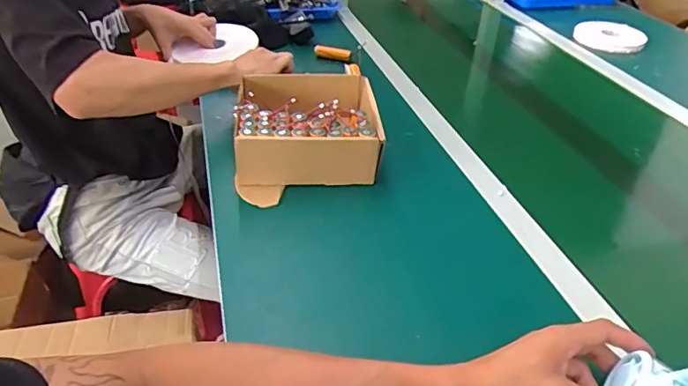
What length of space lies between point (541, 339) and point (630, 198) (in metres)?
1.938

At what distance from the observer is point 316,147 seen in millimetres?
673

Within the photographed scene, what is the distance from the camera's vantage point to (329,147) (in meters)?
0.676

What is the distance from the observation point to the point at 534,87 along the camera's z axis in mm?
1714

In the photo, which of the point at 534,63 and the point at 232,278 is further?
the point at 534,63

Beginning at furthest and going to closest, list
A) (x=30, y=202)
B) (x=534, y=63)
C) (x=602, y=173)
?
(x=602, y=173), (x=534, y=63), (x=30, y=202)

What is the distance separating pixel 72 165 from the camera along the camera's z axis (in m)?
0.867

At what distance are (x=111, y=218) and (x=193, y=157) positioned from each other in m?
0.246

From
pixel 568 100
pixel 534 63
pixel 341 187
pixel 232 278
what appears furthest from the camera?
pixel 568 100

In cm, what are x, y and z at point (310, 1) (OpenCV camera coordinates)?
(-7.7, -44.8, 124.5)

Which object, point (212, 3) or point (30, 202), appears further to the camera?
point (212, 3)

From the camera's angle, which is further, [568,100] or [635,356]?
[568,100]

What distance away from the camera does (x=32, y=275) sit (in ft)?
4.056

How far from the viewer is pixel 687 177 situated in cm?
183.4

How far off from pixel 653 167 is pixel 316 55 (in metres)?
1.532

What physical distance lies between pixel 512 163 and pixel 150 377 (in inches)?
74.28

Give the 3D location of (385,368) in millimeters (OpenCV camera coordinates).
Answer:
(32, 137, 415)

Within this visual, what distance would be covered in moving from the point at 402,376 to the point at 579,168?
1.876 meters

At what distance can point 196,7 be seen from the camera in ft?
3.752

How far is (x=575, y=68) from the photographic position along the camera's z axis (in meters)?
1.661

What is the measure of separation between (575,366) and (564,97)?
1.483m

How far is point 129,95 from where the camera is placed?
67.3 centimetres

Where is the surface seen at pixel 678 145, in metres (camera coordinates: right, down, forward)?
(1.170, -0.165, 1.864)
